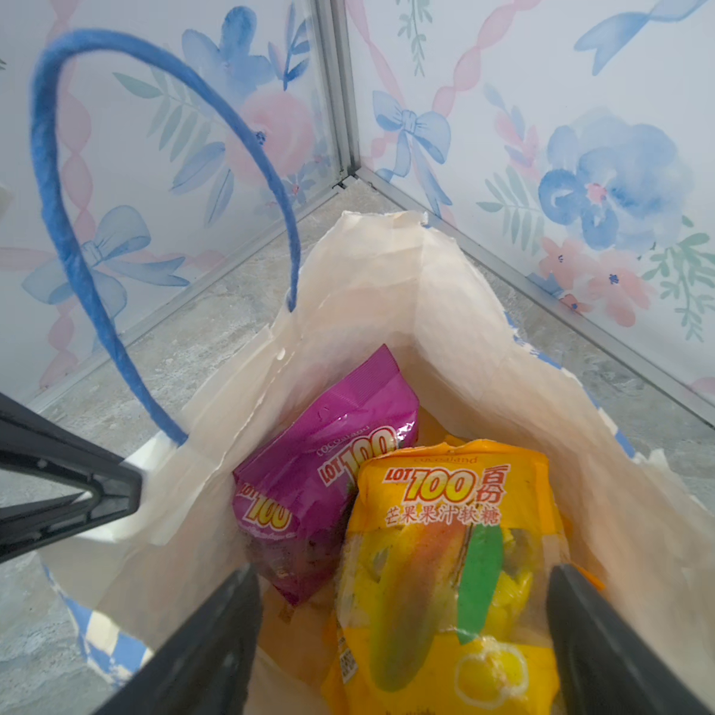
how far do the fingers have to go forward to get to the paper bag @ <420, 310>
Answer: Approx. 0.211 m
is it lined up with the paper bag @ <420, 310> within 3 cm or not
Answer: Yes
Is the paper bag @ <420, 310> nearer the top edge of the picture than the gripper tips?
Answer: Yes
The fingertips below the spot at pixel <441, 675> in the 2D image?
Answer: No
